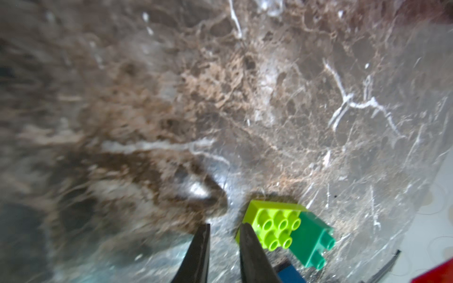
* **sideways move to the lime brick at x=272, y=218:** Right by 0.03 m.
